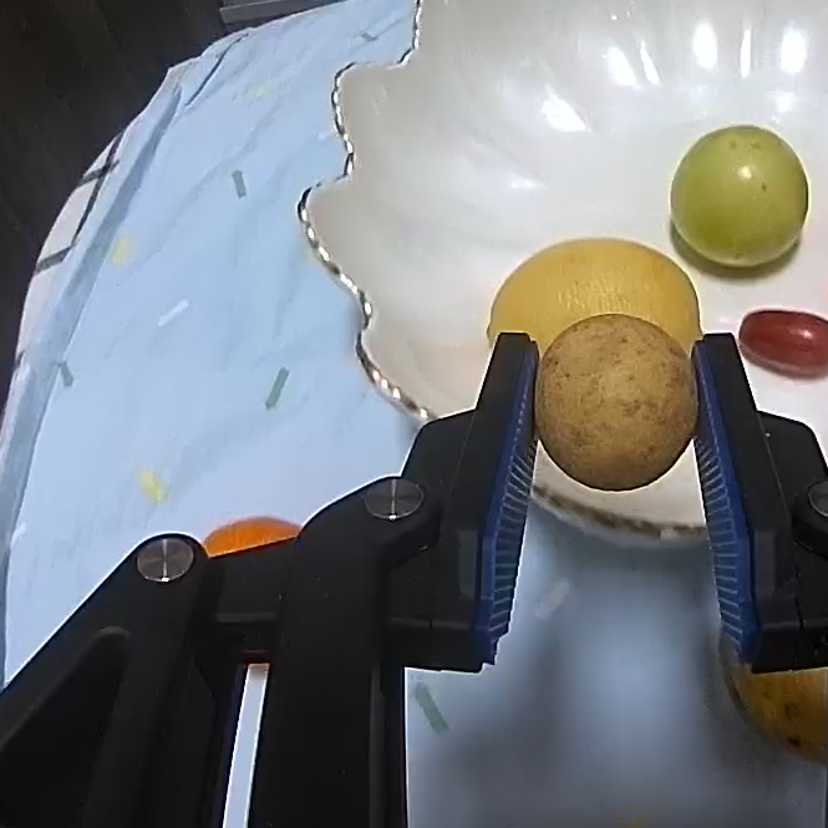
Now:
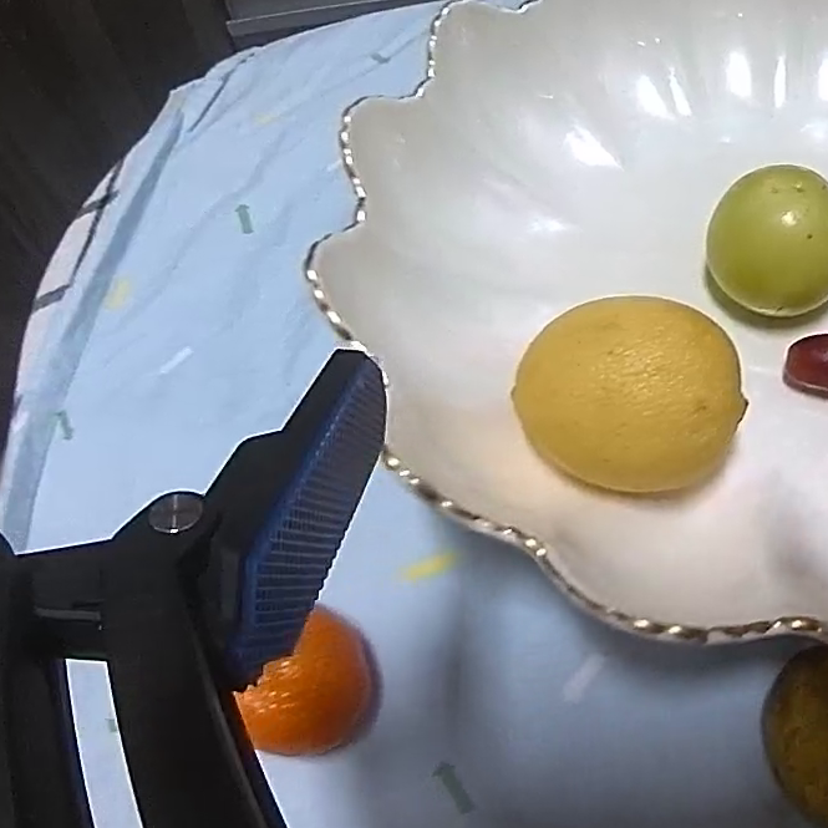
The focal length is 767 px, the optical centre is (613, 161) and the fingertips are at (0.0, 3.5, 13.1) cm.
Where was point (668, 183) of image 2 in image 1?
[636, 144]
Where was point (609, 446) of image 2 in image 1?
[573, 367]
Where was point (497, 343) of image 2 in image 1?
[475, 286]
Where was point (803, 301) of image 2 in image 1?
[760, 251]
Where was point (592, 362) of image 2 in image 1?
[559, 291]
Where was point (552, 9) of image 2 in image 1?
out of view
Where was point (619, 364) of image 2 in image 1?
[583, 292]
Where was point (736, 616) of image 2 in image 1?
[691, 518]
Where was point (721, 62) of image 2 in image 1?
[689, 35]
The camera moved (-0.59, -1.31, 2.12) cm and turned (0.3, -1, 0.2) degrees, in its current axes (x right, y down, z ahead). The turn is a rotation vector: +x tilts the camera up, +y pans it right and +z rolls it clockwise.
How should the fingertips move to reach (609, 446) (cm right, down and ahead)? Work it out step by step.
Same point in image 1: (573, 367)
Lens distortion: too large to triangulate
Estimated depth ≈ 17.8 cm
Right of the camera ≈ -0.1 cm
Down from the camera ≈ 7.0 cm
Offset = (right, down, depth) - fingertips = (-0.1, 7.0, 17.8) - (0.0, 3.5, 13.1) = (-0.1, 3.5, 4.7) cm
Between the fingers? no
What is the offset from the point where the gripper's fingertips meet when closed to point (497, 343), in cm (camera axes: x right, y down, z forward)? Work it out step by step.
Same point in image 1: (475, 286)
Lens distortion: small
With the camera's turn undone = (475, 286) rotated by (-0.3, 1, -0.2) degrees = (489, 290)
Disparity in y = 290 - 343 = -53 px
Pixels from centre = 290 - 161 = 129 px
Depth = (focal length * move down - pixels from centre * move ahead) / disparity = (767 * (-1.31) - 129 * 2.12) / (-53) = (-1004.77 - 273.48) / (-53) = -1278.25 / (-53) = 24.1 cm
Right of the camera ≈ -3.7 cm
Down from the camera ≈ 5.9 cm
Offset = (right, down, depth) - fingertips = (-3.7, 5.9, 24.1) - (0.0, 3.5, 13.1) = (-3.7, 2.4, 11.0) cm
Between the fingers? no
